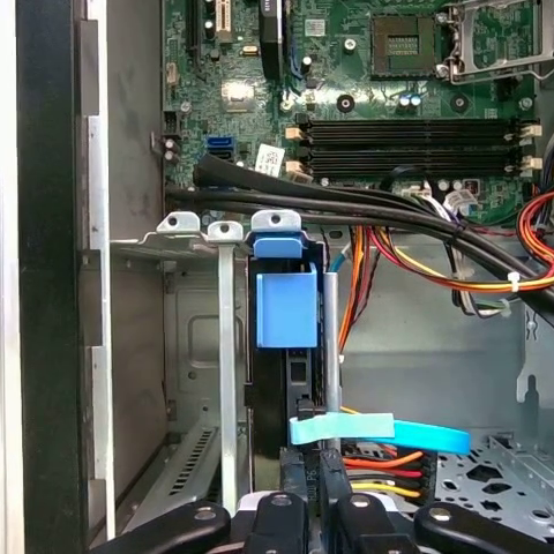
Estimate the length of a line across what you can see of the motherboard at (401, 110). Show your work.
Actual size ≈ 24.3 cm
Edges: (164, 106), (534, 113)
Size in pixels = √((534 - 164)² + (113 - 106)²) = 370 px
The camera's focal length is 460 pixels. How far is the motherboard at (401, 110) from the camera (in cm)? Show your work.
Depth = focal length · actual size / size in pixels = 460 · 24.3 / 370 = 30.2 cm
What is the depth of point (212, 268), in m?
0.316
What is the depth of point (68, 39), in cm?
14.4
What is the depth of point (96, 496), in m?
0.152
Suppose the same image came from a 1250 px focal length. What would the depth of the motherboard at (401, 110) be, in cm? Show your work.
Depth = focal length · actual size / size in pixels = 1250 · 24.3 / 370 = 82.1 cm
